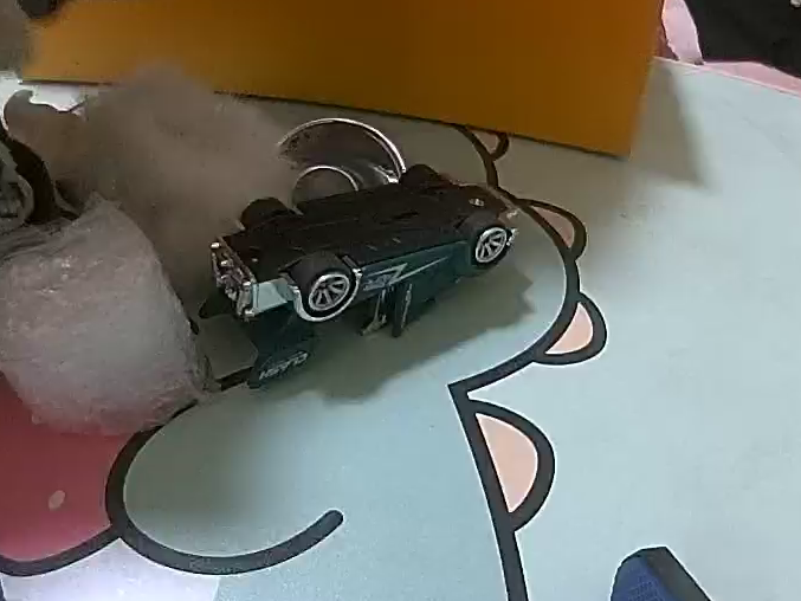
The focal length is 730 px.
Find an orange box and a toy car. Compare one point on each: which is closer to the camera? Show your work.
Orange box: at (362, 7), depth ≈ 20.5 cm
Toy car: at (375, 253), depth ≈ 14.0 cm
Compare the depths: 14.0 < 20.5
Closer: toy car
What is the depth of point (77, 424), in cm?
13.7
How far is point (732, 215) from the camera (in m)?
0.195
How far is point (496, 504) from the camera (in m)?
0.128
